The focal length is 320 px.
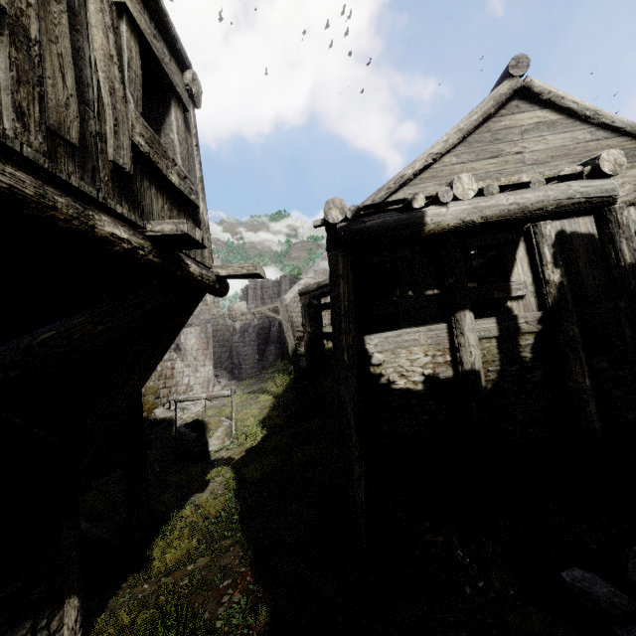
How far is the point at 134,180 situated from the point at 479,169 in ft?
24.9

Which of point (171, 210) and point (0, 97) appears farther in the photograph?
point (171, 210)

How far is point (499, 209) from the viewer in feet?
17.0

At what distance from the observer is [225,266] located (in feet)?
13.4

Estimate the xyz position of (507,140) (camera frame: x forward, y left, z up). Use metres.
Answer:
(7.43, -4.43, 4.15)

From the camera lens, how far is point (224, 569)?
5.42 metres

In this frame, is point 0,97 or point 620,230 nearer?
point 0,97

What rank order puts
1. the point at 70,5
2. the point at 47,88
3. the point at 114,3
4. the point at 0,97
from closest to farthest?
the point at 0,97
the point at 47,88
the point at 70,5
the point at 114,3

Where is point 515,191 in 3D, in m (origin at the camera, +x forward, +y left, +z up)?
(5.39, -3.34, 2.15)

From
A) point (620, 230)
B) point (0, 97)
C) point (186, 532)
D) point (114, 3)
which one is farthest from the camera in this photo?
point (186, 532)

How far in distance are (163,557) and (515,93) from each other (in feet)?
39.9

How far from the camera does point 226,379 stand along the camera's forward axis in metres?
21.2

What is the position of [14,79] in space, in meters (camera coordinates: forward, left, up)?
(1.58, 1.51, 1.19)

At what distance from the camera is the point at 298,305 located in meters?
31.5

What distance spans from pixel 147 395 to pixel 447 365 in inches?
584

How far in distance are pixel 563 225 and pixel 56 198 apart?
907cm

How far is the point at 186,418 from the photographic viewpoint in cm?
1633

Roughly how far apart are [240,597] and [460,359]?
5737mm

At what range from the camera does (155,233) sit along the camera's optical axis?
2566mm

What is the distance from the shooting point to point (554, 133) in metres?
7.34

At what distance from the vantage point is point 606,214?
16.8 feet

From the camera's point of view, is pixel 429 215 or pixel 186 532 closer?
pixel 429 215

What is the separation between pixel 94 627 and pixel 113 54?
269 inches
